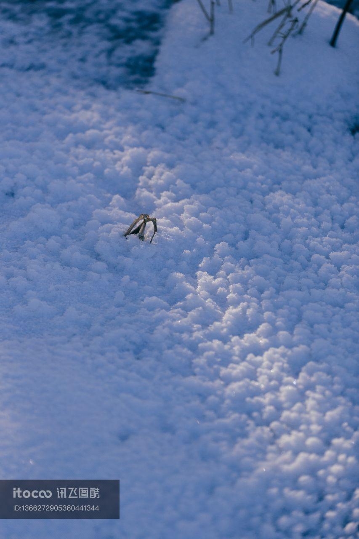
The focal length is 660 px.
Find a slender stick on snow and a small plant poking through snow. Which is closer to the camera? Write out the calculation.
Slender stick on snow: pixel (282, 43), depth: about 117.6 cm
Small plant poking through snow: pixel (142, 226), depth: about 101.2 cm
Compare the depths: 101.2 < 117.6
Answer: small plant poking through snow
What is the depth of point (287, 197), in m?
1.074
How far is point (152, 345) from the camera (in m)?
0.911
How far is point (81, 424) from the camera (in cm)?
84.6
